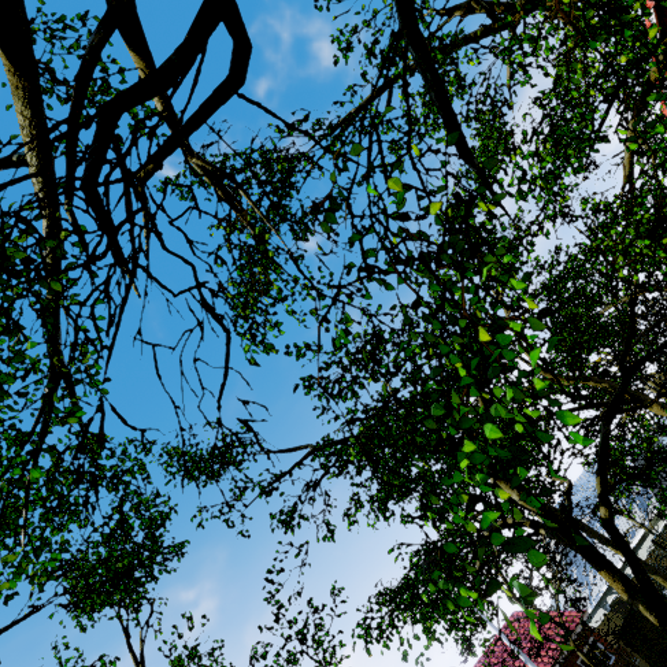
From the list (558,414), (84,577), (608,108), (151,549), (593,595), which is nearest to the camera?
(558,414)

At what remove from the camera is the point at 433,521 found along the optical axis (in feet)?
13.5

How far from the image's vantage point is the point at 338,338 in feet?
13.8

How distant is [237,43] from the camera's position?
2.76 m

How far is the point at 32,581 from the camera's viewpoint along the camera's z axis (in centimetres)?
726

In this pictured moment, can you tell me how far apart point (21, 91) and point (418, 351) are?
20.3ft

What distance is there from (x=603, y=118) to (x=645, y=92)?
1950 mm

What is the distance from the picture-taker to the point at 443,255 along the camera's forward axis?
3.18 metres

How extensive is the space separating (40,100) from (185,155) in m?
3.29

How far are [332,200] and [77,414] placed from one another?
4.96 meters

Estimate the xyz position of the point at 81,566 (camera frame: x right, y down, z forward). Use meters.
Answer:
(-6.89, 6.29, 12.37)

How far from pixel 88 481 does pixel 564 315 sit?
20403 millimetres

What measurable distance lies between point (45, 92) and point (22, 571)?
8.02 meters

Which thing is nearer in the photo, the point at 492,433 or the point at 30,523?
the point at 492,433

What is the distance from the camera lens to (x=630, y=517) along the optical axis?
30702mm

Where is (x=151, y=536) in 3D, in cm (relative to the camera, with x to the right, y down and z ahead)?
(-555, 609, 1374)

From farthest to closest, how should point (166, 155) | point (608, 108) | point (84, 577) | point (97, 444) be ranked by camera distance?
point (84, 577) > point (97, 444) > point (608, 108) > point (166, 155)

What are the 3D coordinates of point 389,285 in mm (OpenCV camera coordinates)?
(550, -489, 4277)

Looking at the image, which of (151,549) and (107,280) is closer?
(107,280)

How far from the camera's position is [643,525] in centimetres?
3008

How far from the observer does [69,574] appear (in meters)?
11.5

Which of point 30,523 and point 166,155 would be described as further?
point 30,523

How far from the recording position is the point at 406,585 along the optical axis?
37.1ft
